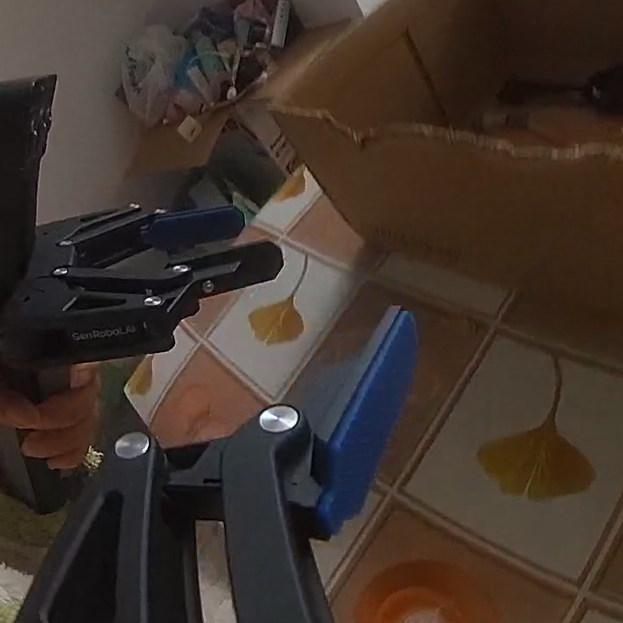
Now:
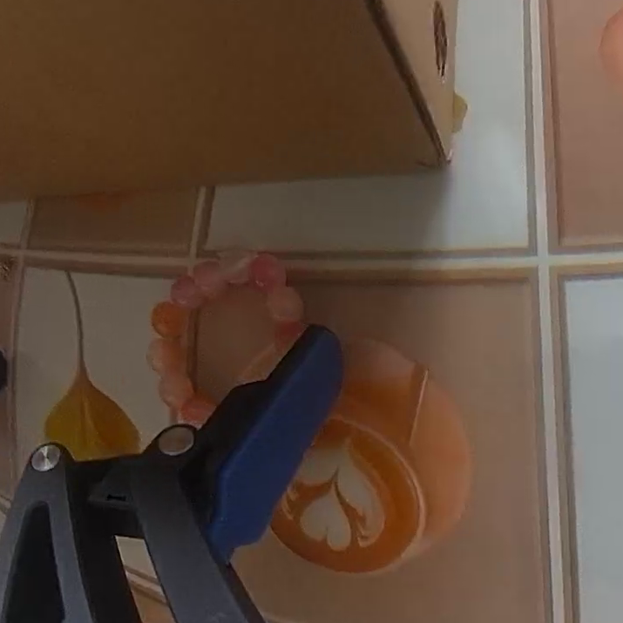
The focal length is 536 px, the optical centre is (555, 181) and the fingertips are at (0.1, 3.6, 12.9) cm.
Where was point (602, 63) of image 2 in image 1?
out of view
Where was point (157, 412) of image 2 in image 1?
[620, 465]
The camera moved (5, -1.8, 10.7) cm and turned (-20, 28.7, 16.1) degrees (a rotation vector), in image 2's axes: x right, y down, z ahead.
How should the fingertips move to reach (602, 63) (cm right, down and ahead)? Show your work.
In image 1: out of view, so can't triangulate
Estimated depth ≈ 13.9 cm
Right of the camera = (x - centre x) * depth / focal length = (602 - 555) * 13.9 / 536 = 1.2 cm
Down from the camera = (y - centre y) * depth / focal length = (63 - 181) * 13.9 / 536 = -3.1 cm
From the fingertips = (right, down, depth) - fingertips = (1.2, -3.1, 13.9) - (0.1, 3.6, 12.9) = (1.1, -6.7, 1.0) cm
Would closing now pinch that exact spot? no
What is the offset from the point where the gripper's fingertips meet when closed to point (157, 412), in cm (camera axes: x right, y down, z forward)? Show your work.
In image 1: (620, 465)
Lens distortion: too large to triangulate
Estimated depth ≈ 10.4 cm
Right of the camera ≈ -10.7 cm
Down from the camera ≈ 6.2 cm
From the fingertips = (right, down, depth) - fingertips = (-10.7, 6.2, 10.4) - (0.1, 3.6, 12.9) = (-10.8, 2.6, -2.5) cm
Would closing now pinch that exact spot? no
